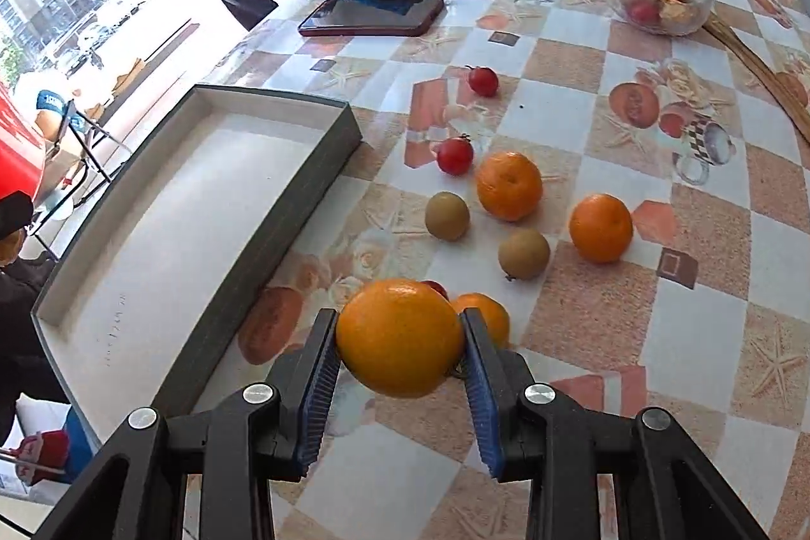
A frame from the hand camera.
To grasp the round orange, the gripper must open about 3.4 centimeters.
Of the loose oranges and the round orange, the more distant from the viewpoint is the loose oranges.
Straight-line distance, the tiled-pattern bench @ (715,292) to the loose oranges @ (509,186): 13.6 centimeters.
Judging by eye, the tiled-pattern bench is 16.4 centimeters from the camera.
